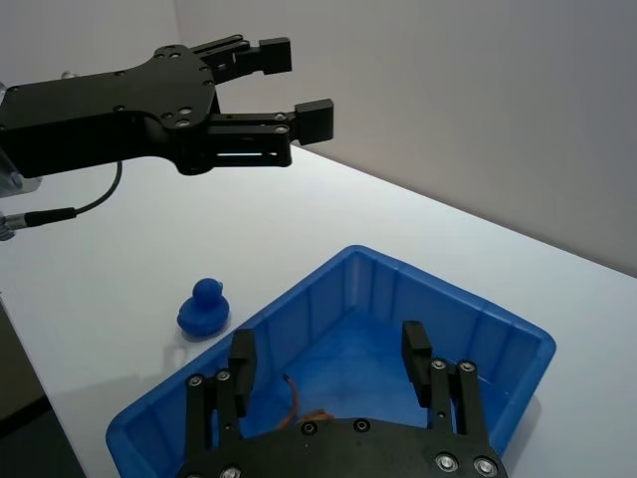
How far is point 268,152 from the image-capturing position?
0.18 m

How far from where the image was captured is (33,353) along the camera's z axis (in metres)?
0.36

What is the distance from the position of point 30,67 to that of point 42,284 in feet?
1.61

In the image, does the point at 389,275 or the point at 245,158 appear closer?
the point at 245,158

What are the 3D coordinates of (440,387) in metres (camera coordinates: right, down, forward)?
(0.045, 0.054, 0.141)

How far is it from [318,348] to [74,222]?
403mm

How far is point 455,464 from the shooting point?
3.98 inches

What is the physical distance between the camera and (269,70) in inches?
9.44

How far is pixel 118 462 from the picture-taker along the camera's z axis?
0.675 ft

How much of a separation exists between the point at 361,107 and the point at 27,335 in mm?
506

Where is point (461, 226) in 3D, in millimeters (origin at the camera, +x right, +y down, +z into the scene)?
(187, -17, 507)

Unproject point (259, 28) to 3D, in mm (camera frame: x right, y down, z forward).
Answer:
(-99, -365, 673)

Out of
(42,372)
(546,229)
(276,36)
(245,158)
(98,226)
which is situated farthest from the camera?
(276,36)

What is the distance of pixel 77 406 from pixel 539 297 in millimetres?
441

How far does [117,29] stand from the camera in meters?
0.76

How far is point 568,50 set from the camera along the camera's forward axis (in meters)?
0.39

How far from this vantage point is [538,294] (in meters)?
0.41

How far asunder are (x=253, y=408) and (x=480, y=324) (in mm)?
187

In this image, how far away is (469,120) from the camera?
1.606 ft

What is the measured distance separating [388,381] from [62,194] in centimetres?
57.9

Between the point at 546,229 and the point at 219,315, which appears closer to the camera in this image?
the point at 219,315

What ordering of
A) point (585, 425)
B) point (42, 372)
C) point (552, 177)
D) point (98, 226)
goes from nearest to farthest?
point (585, 425)
point (42, 372)
point (552, 177)
point (98, 226)

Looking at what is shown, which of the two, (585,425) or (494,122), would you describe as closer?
(585,425)
